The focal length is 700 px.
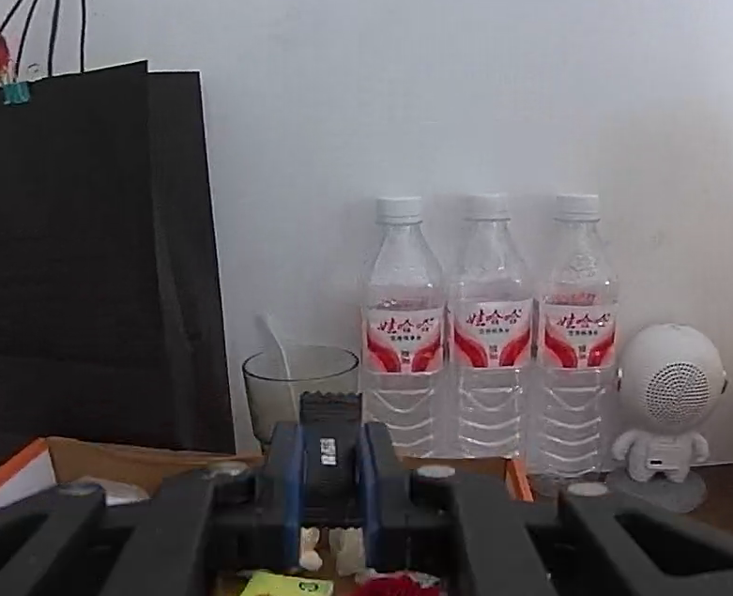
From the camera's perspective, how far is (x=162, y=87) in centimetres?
42.7

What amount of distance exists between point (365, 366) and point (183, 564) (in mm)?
427

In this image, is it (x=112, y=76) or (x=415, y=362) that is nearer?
(x=112, y=76)

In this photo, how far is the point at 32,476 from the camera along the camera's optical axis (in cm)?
42.9

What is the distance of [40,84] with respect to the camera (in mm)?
427

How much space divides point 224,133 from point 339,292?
151 millimetres

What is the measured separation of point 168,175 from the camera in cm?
44.3

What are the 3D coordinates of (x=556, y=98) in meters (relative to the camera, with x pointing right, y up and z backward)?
(0.141, 0.146, -0.487)

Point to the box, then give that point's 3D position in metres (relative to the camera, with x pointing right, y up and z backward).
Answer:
(19, 471), at (-0.229, -0.117, -0.413)

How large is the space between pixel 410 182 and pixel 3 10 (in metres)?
0.385

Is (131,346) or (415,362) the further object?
(415,362)

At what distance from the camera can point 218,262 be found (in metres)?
0.536

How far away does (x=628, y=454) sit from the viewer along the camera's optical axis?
0.500m

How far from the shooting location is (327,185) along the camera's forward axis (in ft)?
1.705

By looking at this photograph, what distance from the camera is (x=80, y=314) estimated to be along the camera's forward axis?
446mm

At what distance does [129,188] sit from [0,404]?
0.664 ft

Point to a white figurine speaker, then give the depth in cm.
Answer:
[666, 415], 46.2 cm

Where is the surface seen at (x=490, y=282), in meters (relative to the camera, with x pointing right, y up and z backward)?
(0.085, 0.011, -0.477)

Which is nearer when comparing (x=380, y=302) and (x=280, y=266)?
(x=380, y=302)
